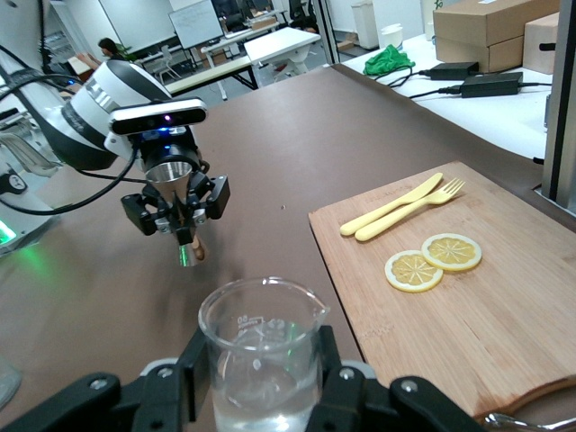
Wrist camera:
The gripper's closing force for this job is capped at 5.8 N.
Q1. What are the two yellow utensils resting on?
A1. They are resting on a wooden cutting board.

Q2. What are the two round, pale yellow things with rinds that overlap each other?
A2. They are lemon slices.

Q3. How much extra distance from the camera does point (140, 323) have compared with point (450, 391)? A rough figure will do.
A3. 8 inches

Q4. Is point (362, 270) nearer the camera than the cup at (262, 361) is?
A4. no

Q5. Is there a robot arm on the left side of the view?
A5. Yes, there is a robot arm on the left side.

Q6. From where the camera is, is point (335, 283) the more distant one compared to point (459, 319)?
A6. yes

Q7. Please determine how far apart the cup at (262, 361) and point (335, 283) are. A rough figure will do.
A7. 10 inches

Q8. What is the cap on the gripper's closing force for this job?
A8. 5.8 N

